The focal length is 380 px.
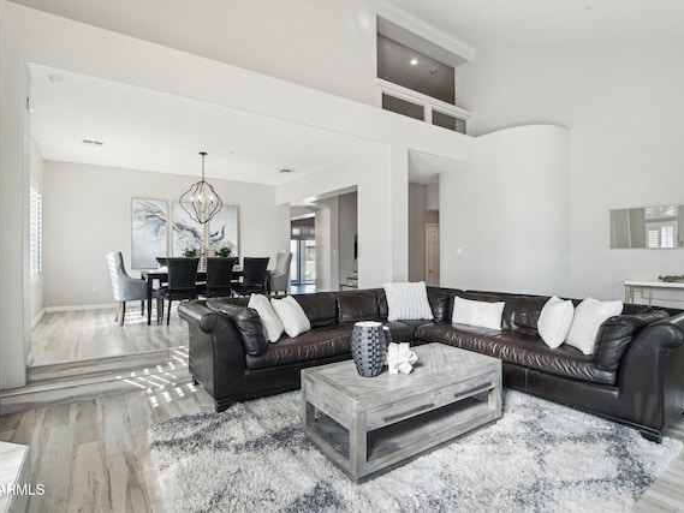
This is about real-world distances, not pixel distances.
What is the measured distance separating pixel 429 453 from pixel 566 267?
5.26 meters

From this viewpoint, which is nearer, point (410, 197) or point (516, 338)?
point (516, 338)

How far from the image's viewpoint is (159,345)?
4.15 meters

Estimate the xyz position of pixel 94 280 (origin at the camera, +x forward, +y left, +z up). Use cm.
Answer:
(687, 451, -44)

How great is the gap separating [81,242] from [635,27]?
9.43m

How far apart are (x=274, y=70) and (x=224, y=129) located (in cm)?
98

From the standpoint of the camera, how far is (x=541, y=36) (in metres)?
6.17

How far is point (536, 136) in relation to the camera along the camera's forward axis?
614 cm

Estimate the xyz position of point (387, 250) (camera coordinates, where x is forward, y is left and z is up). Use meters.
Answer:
(5.64, -0.69, 0.09)

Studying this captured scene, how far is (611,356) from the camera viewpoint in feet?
8.74

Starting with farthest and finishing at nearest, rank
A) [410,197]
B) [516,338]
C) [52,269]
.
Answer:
[410,197] → [52,269] → [516,338]

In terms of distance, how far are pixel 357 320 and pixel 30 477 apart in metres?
2.89

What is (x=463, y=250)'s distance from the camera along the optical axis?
22.8 ft

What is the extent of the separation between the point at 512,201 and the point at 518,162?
0.63 m

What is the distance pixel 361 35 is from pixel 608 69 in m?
3.95

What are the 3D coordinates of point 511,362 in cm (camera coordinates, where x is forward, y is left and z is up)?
(319, -144, -90)

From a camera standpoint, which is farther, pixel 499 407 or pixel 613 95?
pixel 613 95

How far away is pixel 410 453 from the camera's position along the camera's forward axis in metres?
2.17

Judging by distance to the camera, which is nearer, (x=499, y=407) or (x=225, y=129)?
(x=499, y=407)

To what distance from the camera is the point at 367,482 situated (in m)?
1.98

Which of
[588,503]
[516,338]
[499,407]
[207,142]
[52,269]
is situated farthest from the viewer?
[52,269]

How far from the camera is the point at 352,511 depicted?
1757 mm

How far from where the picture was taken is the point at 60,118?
4514 mm
